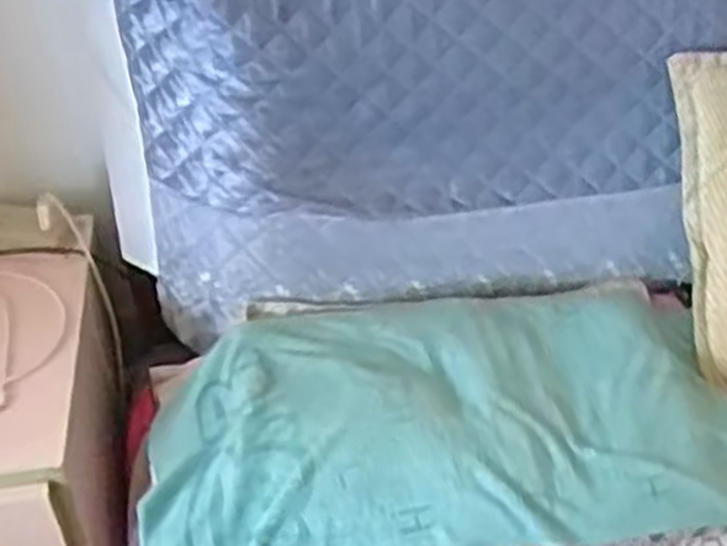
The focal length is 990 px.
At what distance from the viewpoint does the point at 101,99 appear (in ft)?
3.86

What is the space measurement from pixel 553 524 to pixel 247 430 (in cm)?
32.0

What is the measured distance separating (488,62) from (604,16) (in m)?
0.15

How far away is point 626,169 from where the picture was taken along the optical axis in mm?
1185

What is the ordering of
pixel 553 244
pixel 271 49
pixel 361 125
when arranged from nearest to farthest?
pixel 271 49 < pixel 361 125 < pixel 553 244

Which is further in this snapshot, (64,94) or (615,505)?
(64,94)

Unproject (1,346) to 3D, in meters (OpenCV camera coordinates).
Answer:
(-0.386, 0.077, 1.083)

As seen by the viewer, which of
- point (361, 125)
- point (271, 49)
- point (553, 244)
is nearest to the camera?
point (271, 49)

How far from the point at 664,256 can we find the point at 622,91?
0.703ft

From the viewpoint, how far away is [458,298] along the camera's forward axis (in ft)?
3.89

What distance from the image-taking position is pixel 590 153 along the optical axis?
46.73 inches

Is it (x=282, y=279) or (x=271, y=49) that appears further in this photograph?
(x=282, y=279)

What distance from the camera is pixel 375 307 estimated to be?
3.915 feet

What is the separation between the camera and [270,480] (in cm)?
99.3

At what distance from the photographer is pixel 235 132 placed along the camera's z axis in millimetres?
1056

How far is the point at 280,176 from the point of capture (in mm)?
1096

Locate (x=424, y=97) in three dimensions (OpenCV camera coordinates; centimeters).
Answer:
(6.9, -19.8, 110.6)

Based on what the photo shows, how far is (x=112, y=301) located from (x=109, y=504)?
254mm

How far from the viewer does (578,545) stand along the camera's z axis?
98.8cm

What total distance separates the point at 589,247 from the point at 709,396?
0.748ft

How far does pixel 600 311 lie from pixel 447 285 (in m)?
0.18

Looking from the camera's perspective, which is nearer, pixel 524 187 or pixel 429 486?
pixel 429 486

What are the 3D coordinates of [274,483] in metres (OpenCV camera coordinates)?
(-0.087, 0.204, 0.990)
